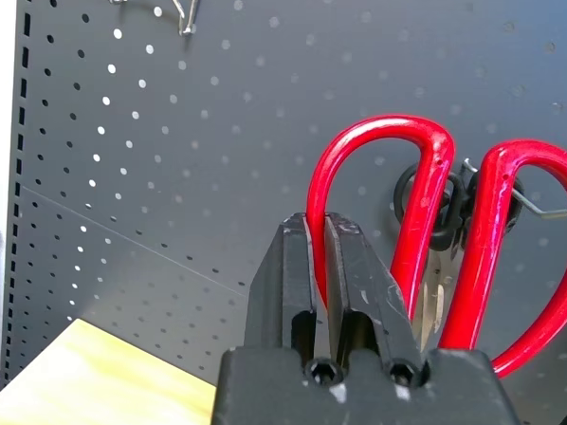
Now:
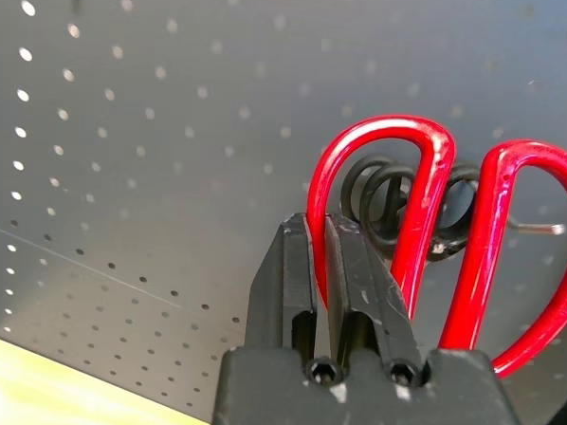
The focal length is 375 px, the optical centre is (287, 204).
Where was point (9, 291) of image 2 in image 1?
[100, 279]
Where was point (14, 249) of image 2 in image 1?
[110, 242]
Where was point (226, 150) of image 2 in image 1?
[296, 159]
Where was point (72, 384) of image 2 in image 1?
[144, 365]
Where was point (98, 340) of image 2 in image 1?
[170, 325]
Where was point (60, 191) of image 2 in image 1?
[153, 192]
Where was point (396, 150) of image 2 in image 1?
hidden
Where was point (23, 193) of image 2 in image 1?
[123, 193]
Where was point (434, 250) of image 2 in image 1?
hidden
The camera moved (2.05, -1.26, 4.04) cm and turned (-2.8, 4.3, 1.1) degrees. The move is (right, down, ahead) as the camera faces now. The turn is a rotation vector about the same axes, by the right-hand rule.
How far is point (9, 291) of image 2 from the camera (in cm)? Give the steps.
Same point in image 1: (100, 279)
Lens distortion: small
Without the rotation = (100, 279) rotated by (2.8, -4.3, -1.1) degrees = (67, 267)
Disparity in x = 67 - 9 = 58 px
Pixels from centre = 67 - 287 = -220 px
Depth = (focal length * move right - pixels from centre * move ahead) / disparity = (375 * 2.05 - (-220) * 4.04) / 58 = (768.75 - (-888.8)) / 58 = 1657.55 / 58 = 28.6 cm
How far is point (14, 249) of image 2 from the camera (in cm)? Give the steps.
Same point in image 1: (110, 242)
Lens distortion: small
Without the rotation = (110, 242) rotated by (2.8, -4.3, -1.1) degrees = (76, 228)
Disparity in x = 76 - 14 = 62 px
Pixels from centre = 76 - 287 = -211 px
Depth = (focal length * move right - pixels from centre * move ahead) / disparity = (375 * 2.05 - (-211) * 4.04) / 62 = (768.75 - (-852.44)) / 62 = 1621.19 / 62 = 26.1 cm
